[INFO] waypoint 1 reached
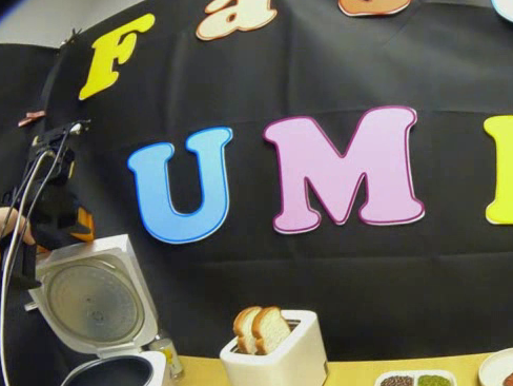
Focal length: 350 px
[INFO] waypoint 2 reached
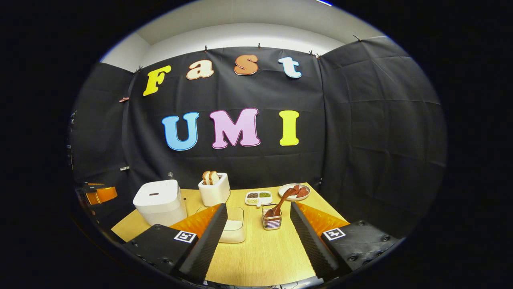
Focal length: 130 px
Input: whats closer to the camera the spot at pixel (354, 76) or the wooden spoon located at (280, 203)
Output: the wooden spoon located at (280, 203)
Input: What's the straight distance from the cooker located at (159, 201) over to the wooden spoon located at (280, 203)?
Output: 0.498 meters
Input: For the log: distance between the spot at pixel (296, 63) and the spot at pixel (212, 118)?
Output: 0.951 meters
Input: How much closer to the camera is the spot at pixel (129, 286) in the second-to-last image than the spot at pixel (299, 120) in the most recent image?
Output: 0.385 meters
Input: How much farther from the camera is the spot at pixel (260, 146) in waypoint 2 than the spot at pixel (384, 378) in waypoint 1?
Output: 0.428 meters
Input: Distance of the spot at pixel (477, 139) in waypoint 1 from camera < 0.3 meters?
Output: nope
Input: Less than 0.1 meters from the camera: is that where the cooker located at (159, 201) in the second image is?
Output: nope
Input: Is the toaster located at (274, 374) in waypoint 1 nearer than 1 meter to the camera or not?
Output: yep
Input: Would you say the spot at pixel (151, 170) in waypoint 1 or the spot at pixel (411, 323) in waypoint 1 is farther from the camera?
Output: the spot at pixel (151, 170) in waypoint 1
